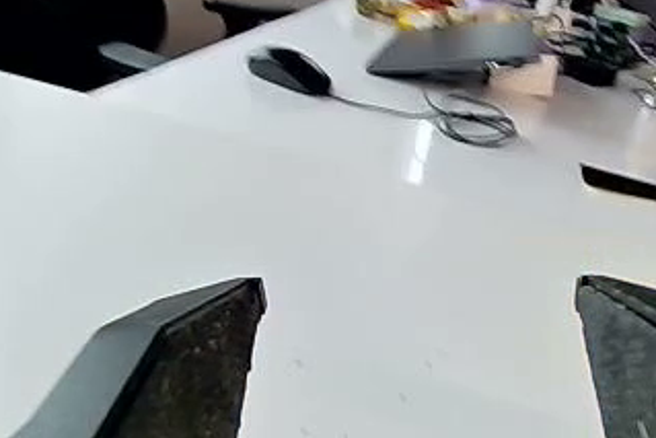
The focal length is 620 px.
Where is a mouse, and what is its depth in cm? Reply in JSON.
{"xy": [280, 66], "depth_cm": 68.4}
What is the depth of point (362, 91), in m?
0.728
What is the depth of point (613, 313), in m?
0.087
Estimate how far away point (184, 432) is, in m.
0.073
